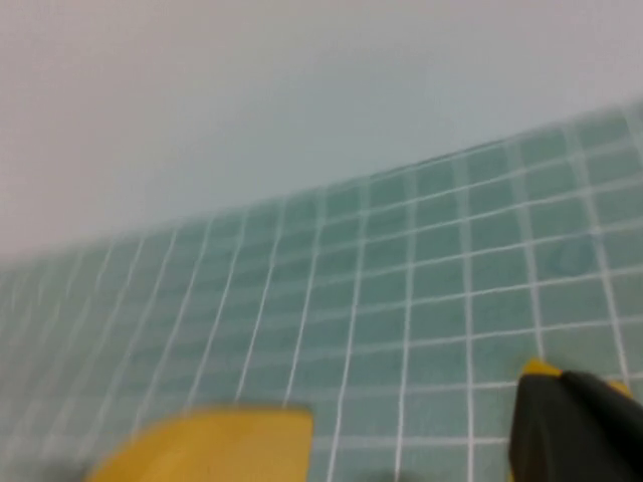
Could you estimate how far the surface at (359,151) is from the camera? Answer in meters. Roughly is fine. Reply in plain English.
The surface at (359,151) lies at roughly 0.59 meters from the camera.
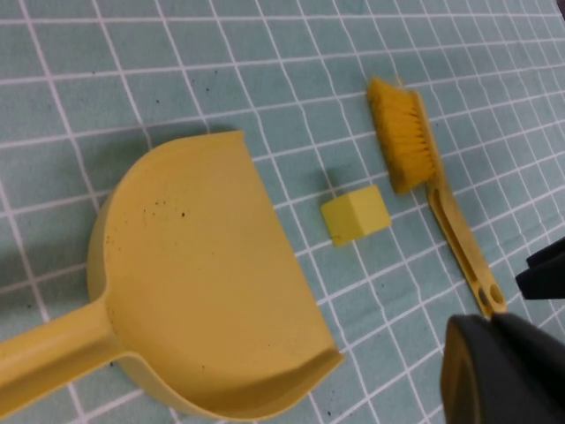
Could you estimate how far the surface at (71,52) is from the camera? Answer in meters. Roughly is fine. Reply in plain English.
The surface at (71,52) lies at roughly 0.37 meters from the camera.
